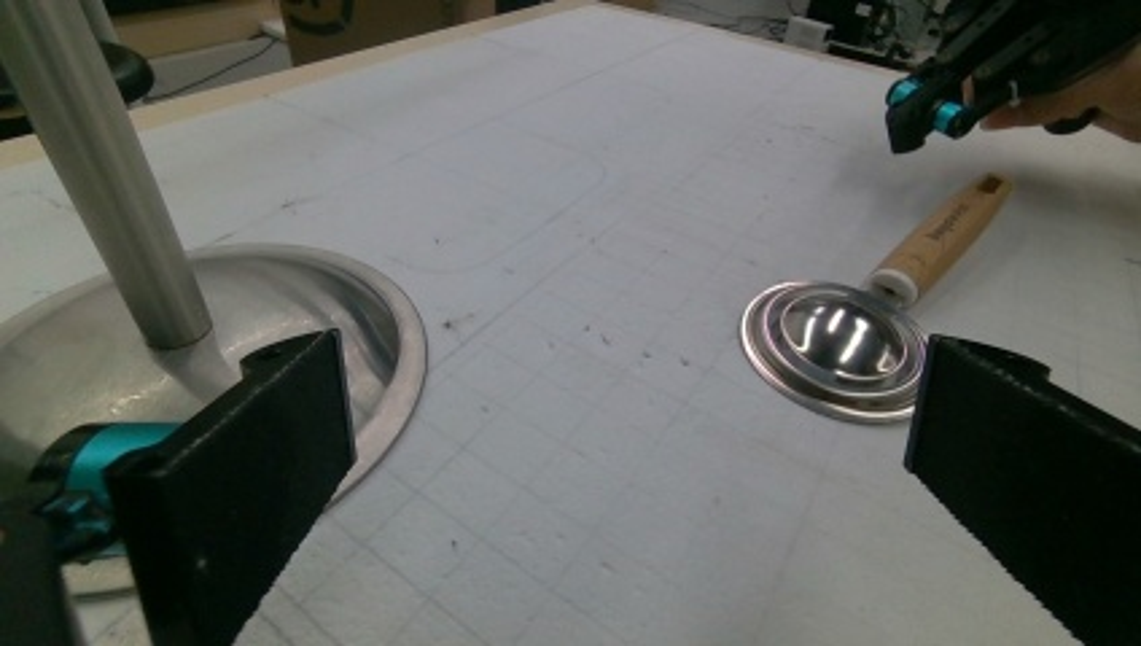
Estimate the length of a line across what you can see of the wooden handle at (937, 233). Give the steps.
True size ≈ 2.2 cm
Opposite edges: (925, 221), (959, 256)
Apparent size = √((959 - 925)² + (256 - 221)²) = 49 px
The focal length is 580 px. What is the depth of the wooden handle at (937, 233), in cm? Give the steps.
Distance = focal length · true size / apparent size = 580 · 2.2 / 49 = 26.0 cm
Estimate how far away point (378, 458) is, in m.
0.169
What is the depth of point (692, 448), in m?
0.185
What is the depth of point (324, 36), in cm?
151.8
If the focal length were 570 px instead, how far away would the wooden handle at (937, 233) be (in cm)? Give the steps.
Distance = focal length · true size / apparent size = 570 · 2.2 / 49 = 25.6 cm
